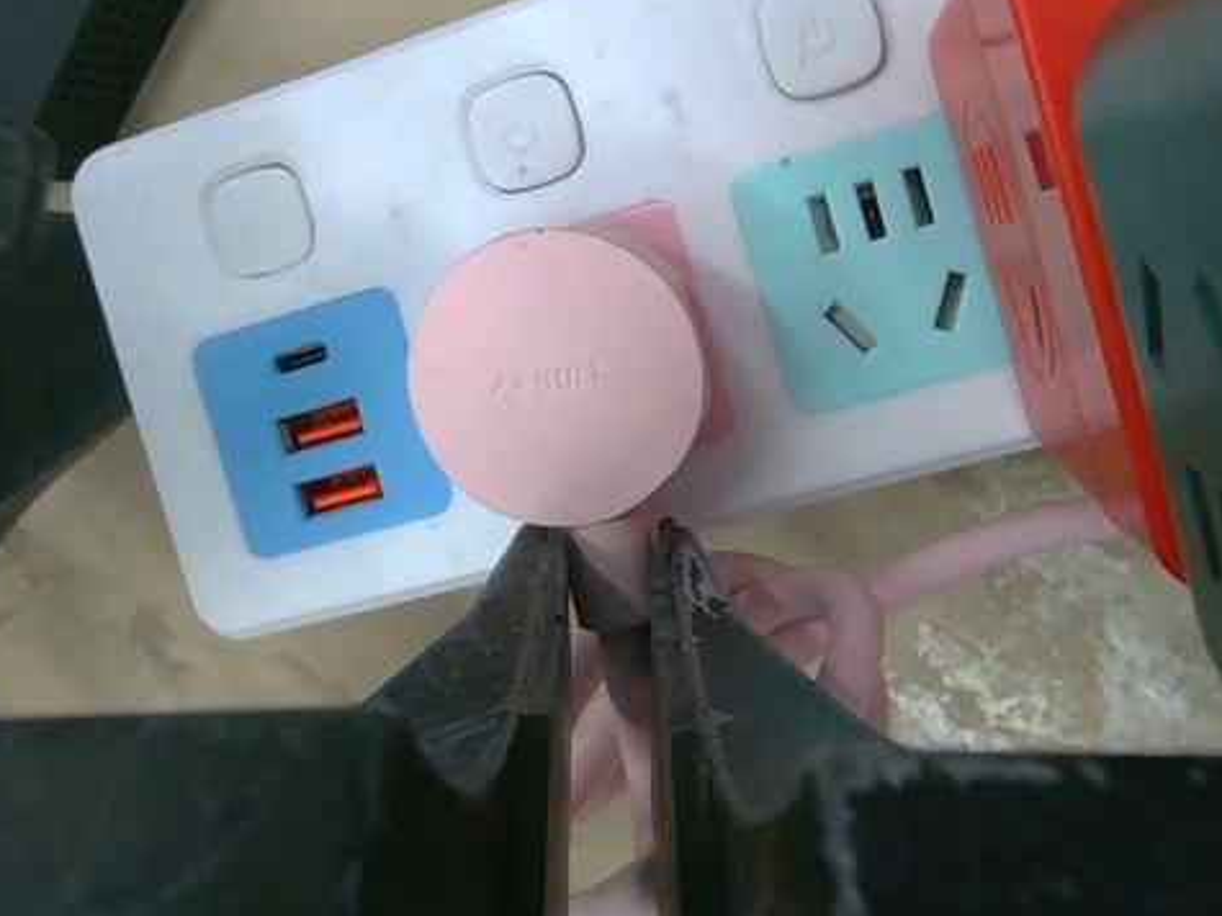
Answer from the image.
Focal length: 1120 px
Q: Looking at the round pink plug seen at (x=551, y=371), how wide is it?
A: I'd put it at 3 cm.
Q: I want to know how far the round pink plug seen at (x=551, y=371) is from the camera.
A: Somewhere near 13 cm.
